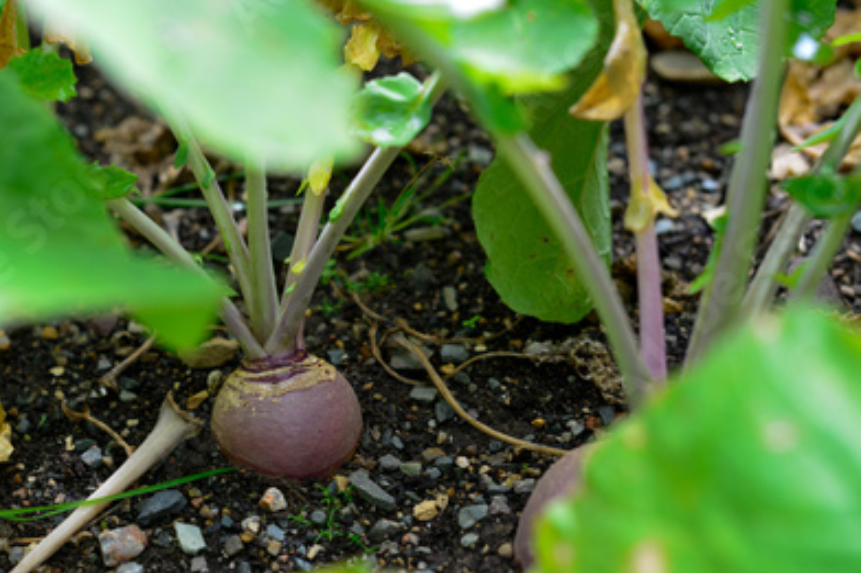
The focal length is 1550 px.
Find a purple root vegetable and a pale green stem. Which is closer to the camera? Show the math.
Purple root vegetable: pixel (288, 418), depth ≈ 106.7 cm
Pale green stem: pixel (646, 249), depth ≈ 95.3 cm
Depths: 95.3 < 106.7
Answer: pale green stem
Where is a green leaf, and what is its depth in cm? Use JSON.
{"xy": [392, 110], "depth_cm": 90.1}
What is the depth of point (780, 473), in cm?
68.2
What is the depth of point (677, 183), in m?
1.402
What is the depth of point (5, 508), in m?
1.090
